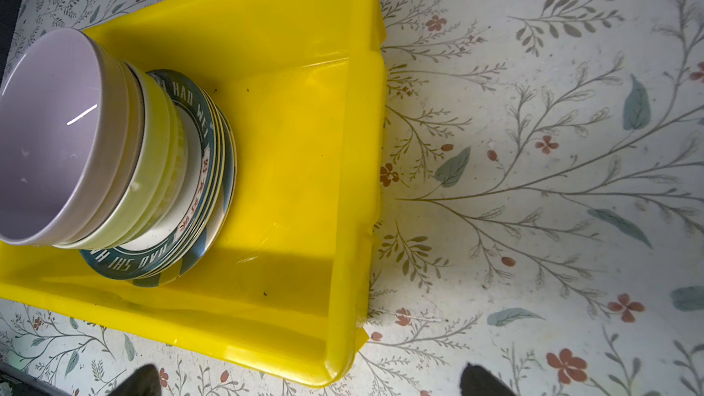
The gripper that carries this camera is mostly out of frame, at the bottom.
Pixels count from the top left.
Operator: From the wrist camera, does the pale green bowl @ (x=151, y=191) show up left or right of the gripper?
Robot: That's left.
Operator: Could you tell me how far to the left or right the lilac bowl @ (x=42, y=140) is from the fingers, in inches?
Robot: 8.9 inches to the left, approximately.
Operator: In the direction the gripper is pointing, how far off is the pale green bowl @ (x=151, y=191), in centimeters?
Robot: Roughly 15.5 centimeters.
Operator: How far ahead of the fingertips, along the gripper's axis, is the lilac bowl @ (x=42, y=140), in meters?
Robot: Approx. 0.195 meters.
